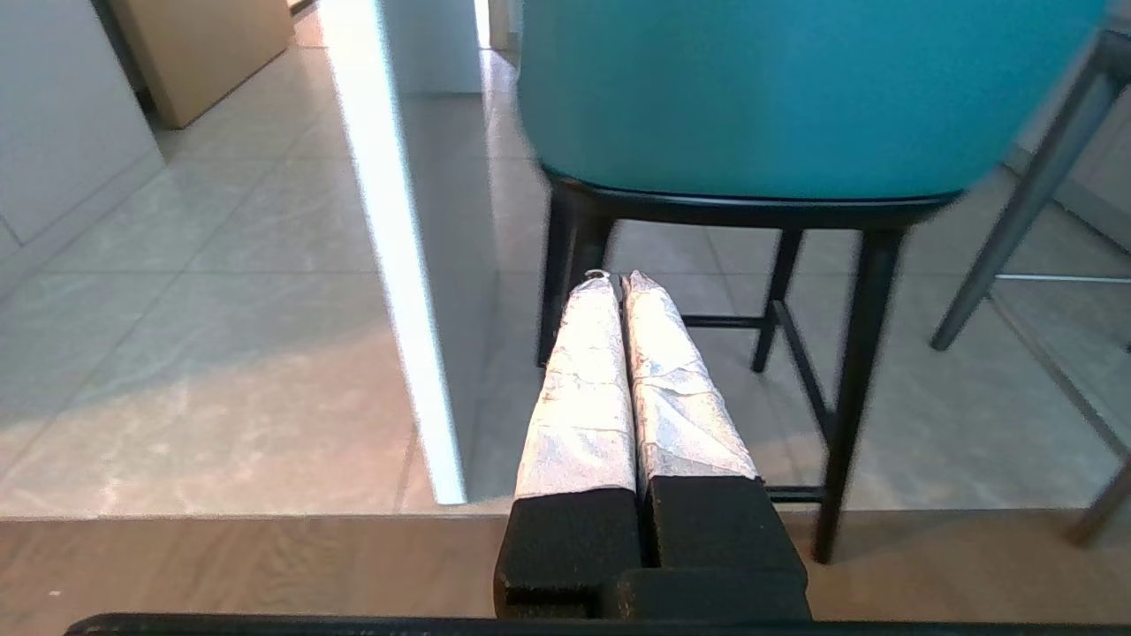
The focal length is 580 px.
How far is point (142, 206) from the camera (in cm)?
147.1
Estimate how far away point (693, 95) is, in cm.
35.2
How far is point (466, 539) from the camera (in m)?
0.792
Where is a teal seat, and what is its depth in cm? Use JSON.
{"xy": [724, 98], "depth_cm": 35.3}
